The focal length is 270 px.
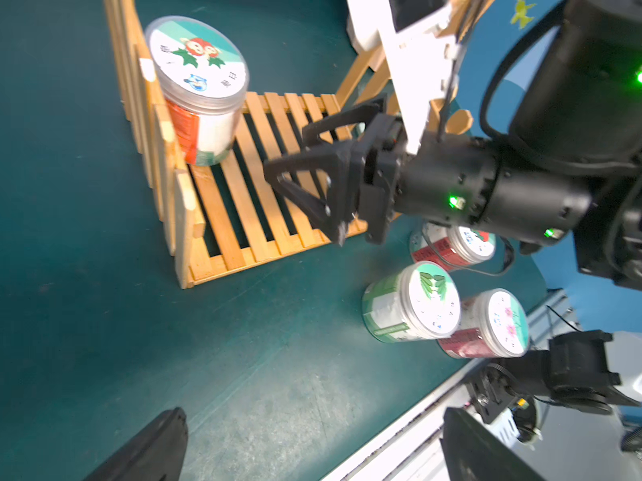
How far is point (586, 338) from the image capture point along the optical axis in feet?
1.14

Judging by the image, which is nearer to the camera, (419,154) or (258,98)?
(419,154)

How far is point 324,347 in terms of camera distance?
0.31 m

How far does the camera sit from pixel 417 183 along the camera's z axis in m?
0.18

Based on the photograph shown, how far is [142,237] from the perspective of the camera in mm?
263

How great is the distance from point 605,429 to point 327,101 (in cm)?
77.9

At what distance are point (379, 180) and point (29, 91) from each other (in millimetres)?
341

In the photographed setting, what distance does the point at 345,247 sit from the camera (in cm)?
37.2

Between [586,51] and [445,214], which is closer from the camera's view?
[586,51]

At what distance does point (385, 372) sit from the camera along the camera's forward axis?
0.34 m

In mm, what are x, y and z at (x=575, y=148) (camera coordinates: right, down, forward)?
(125, -42, 140)

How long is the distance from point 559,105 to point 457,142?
0.05 m

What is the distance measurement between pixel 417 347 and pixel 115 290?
365 mm

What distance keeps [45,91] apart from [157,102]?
0.23m

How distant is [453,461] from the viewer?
82 millimetres

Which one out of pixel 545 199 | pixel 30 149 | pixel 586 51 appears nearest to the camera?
pixel 586 51

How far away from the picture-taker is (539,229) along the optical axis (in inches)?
6.66

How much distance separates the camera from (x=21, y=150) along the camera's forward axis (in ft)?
0.79

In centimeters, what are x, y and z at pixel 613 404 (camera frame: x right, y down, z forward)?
(34.5, 18.1, 31.3)

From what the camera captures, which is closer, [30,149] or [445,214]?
[445,214]

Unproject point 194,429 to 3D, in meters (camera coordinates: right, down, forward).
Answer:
(-0.114, 0.160, 0.229)

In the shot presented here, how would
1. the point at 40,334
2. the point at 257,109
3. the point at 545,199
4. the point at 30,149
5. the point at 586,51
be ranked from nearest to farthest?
the point at 586,51 < the point at 545,199 < the point at 40,334 < the point at 30,149 < the point at 257,109

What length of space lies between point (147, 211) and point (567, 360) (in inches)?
21.07
